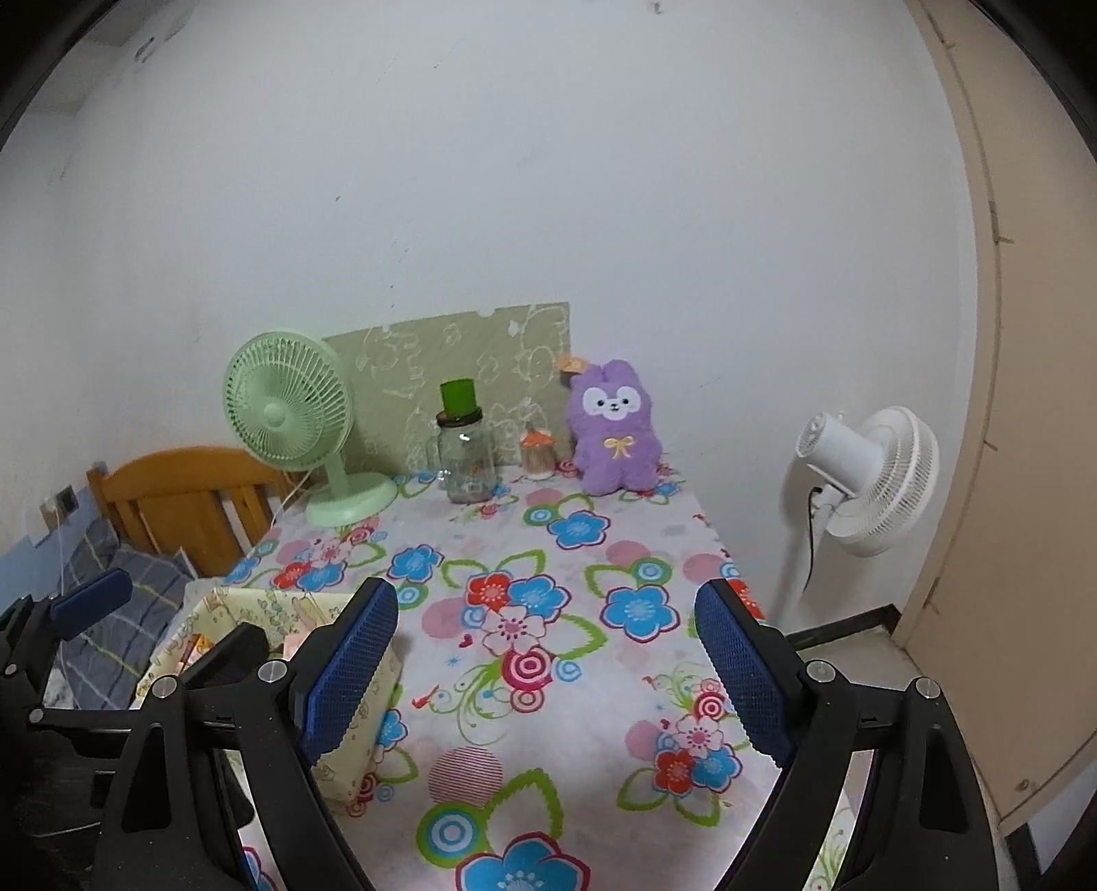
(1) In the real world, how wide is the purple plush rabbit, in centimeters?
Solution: Something like 12 centimetres.
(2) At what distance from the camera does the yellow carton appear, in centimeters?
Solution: 32 centimetres or so.
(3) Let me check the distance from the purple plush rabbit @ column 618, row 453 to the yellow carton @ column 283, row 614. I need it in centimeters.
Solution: It's about 49 centimetres.
